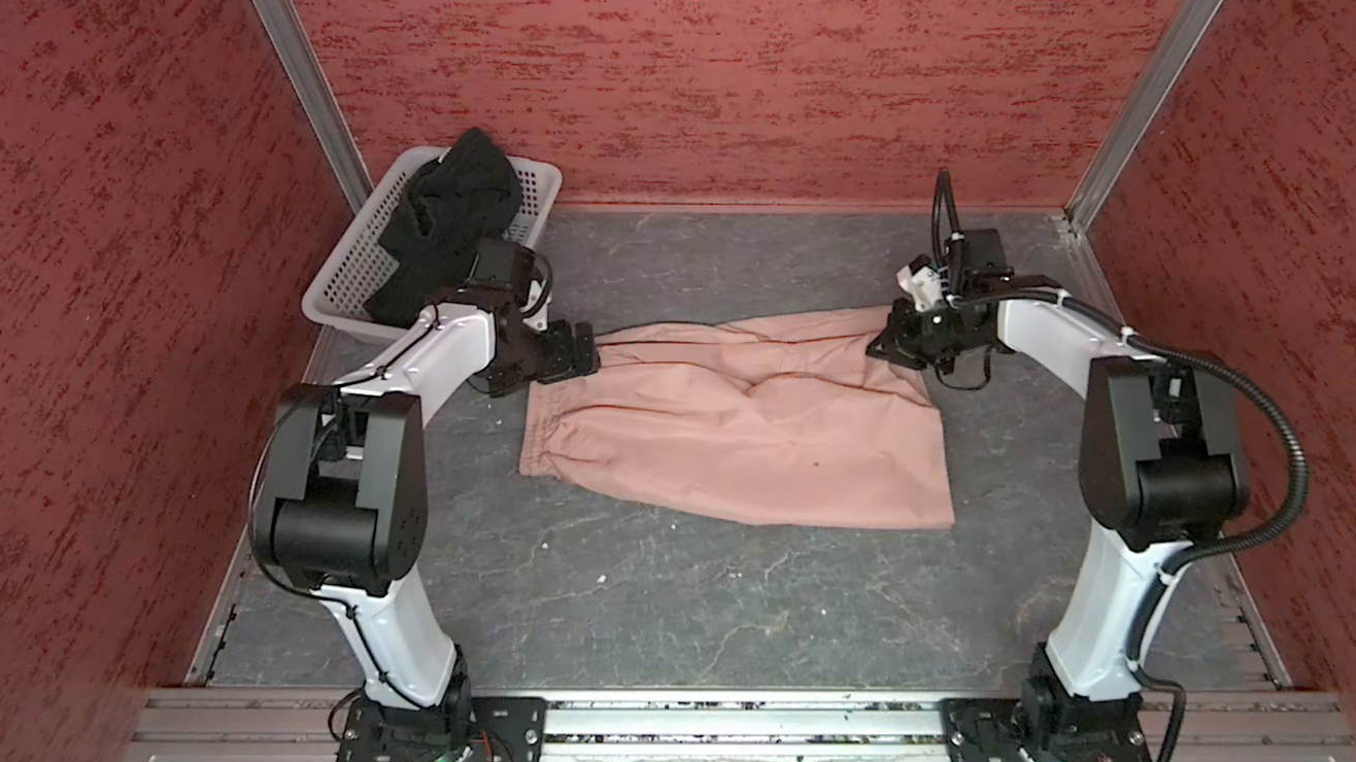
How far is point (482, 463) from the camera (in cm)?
94.8
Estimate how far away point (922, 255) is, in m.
0.958
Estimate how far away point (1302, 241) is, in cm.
83.0
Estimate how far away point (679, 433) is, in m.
0.937
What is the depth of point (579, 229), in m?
1.211
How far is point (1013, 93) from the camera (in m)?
1.095
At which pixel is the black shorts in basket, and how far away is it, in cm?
(467, 195), 112.4 cm
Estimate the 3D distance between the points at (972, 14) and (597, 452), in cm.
75.1
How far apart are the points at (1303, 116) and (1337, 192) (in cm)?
9.8
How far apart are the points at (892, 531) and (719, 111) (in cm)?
62.9
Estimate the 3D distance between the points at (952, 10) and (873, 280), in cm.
39.7
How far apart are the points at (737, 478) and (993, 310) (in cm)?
35.9
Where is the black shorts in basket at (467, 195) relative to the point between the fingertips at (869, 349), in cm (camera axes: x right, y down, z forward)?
-57.4, -22.1, 13.1
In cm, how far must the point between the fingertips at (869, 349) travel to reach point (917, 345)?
10.6
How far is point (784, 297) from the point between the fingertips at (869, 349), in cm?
18.0
